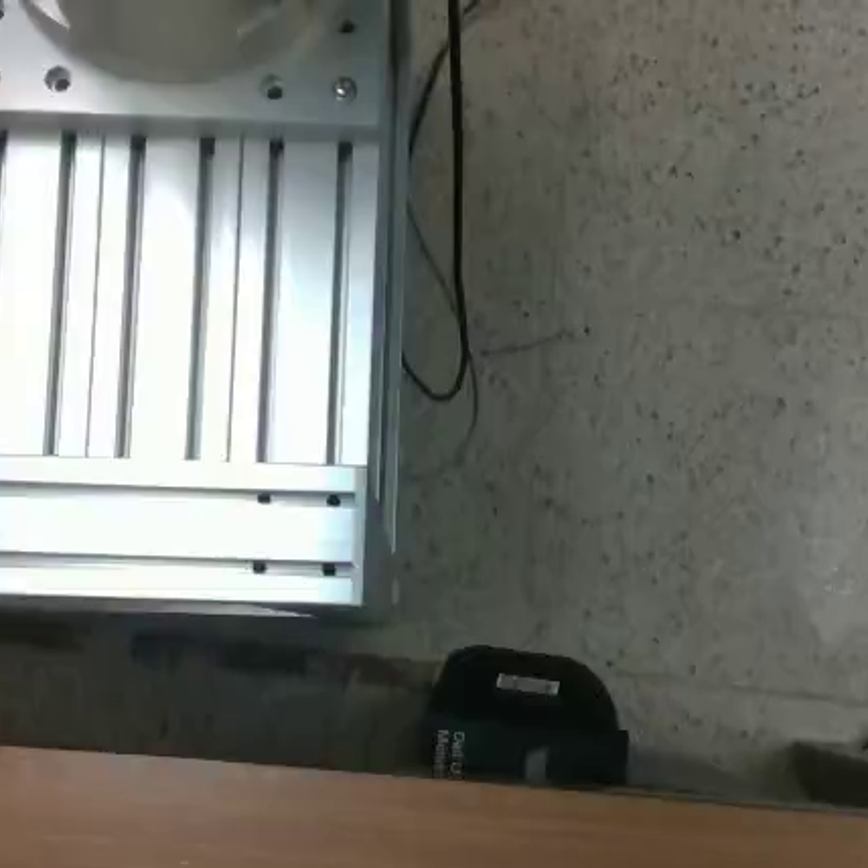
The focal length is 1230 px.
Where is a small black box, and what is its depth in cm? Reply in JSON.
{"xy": [520, 722], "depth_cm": 89.0}
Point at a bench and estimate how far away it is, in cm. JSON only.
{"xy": [376, 850], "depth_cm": 56.9}
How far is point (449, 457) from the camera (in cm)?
133.5
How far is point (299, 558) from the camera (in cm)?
57.3
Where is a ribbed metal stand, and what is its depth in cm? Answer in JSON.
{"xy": [69, 303], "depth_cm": 59.5}
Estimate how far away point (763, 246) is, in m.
1.373
